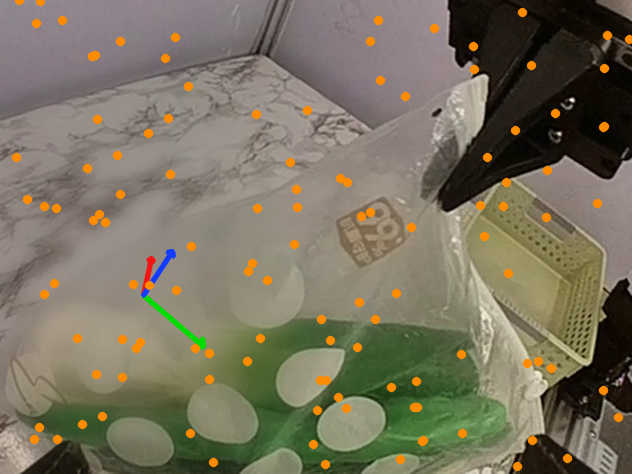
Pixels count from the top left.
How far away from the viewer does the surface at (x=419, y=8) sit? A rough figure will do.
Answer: Approx. 78 centimetres
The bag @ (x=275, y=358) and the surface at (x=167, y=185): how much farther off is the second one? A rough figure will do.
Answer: Approx. 41 centimetres
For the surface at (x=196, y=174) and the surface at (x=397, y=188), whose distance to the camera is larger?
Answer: The surface at (x=196, y=174)
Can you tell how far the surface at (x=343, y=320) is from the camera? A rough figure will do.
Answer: Approx. 18 centimetres
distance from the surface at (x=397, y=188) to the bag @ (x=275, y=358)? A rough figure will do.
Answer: Approx. 7 centimetres
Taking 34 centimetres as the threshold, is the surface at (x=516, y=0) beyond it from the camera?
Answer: No
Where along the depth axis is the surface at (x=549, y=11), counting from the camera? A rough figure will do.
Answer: Approx. 17 centimetres
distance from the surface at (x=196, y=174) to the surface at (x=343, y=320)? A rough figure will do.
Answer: Approx. 48 centimetres
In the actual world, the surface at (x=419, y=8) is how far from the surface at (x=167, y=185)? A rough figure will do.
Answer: Approx. 51 centimetres
